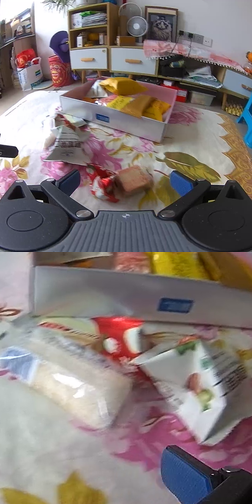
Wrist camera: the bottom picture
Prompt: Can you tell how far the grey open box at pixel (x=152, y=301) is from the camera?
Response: around 28.6 cm

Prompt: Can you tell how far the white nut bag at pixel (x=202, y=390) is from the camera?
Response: around 21.3 cm

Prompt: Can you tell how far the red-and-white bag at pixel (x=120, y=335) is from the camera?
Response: around 22.2 cm

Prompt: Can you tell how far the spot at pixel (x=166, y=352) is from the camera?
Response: around 20.9 cm

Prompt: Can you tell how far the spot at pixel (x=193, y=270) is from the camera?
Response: around 30.8 cm

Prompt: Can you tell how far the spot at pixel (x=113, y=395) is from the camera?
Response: around 22.0 cm

